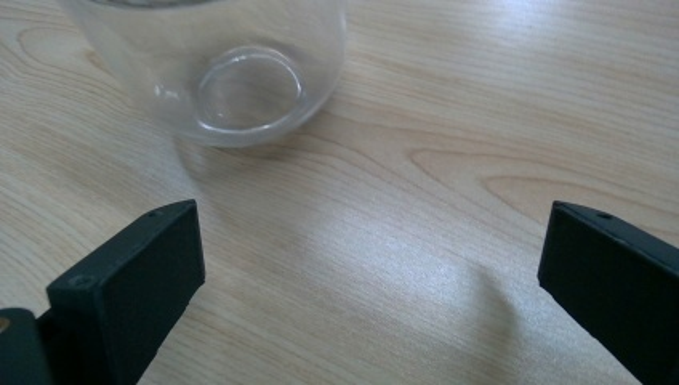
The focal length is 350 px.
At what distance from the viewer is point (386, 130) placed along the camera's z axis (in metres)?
0.138

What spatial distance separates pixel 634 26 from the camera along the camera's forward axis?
0.163 meters

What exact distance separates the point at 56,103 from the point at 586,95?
0.225m

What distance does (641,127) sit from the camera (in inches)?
5.33

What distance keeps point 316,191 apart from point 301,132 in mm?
27

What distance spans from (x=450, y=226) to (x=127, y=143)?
5.03 inches

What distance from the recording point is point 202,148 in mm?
136

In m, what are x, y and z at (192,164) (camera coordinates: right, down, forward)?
(-0.056, -0.011, 0.132)

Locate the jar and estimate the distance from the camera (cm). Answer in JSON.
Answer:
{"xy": [216, 68], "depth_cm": 15.6}

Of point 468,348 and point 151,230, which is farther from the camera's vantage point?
point 468,348

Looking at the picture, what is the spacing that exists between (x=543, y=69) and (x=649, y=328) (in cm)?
12.3

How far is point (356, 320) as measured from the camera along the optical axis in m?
0.104

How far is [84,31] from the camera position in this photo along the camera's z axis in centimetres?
17.1

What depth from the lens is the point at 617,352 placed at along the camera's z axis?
0.069 m

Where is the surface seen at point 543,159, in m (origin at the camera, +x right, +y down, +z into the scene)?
(0.077, -0.012, 0.130)

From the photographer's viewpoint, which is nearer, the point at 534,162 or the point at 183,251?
the point at 183,251

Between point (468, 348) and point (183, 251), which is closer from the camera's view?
point (183, 251)

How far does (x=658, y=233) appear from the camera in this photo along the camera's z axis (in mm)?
115
